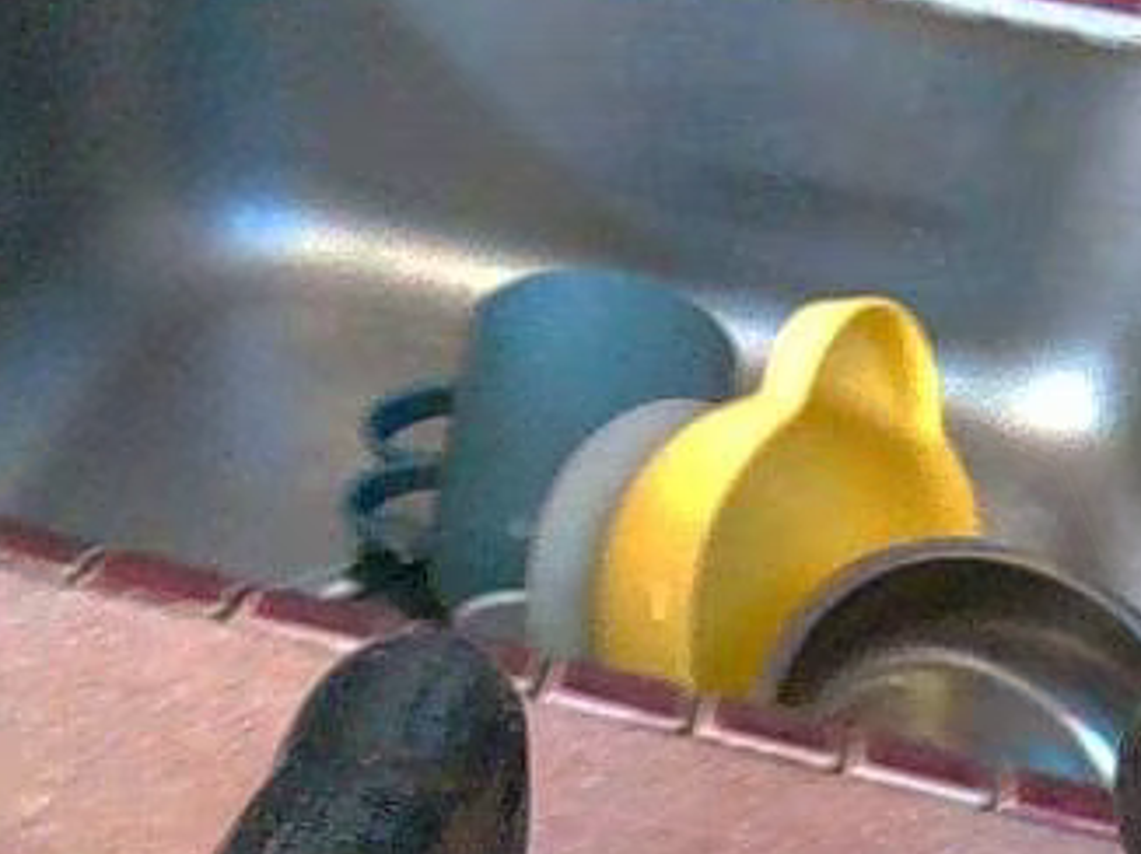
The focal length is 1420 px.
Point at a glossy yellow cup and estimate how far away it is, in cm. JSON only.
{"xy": [817, 470], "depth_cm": 34.0}
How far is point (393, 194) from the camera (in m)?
0.472
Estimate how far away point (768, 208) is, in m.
0.467
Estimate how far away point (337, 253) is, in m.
0.474
